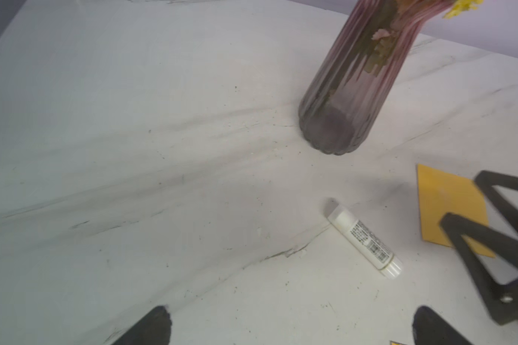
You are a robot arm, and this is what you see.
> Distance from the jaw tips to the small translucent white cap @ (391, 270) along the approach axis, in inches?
6 inches in the pointing direction.
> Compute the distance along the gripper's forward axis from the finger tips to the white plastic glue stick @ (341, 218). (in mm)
179 millimetres from the fingertips.
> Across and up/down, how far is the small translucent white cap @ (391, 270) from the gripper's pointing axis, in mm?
Move 113 millimetres to the right and 136 millimetres down.
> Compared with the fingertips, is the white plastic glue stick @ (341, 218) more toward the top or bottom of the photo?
The white plastic glue stick @ (341, 218) is nearer the top of the photo than the fingertips.
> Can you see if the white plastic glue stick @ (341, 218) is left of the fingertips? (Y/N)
N.
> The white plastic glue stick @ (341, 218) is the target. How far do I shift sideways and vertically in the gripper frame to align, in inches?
The sideways and vertical offset from the gripper's axis to the white plastic glue stick @ (341, 218) is 2 inches to the right and 3 inches down.
